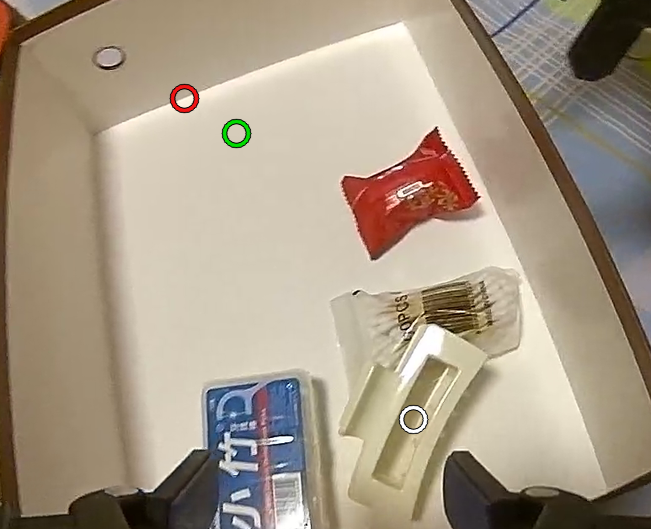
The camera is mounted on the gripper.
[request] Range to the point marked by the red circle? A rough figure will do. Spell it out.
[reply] Four hundred twenty-seven millimetres.
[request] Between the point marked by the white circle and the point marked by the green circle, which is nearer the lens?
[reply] The point marked by the white circle.
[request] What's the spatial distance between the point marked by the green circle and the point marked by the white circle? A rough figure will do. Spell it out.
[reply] Two hundred twenty-four millimetres.
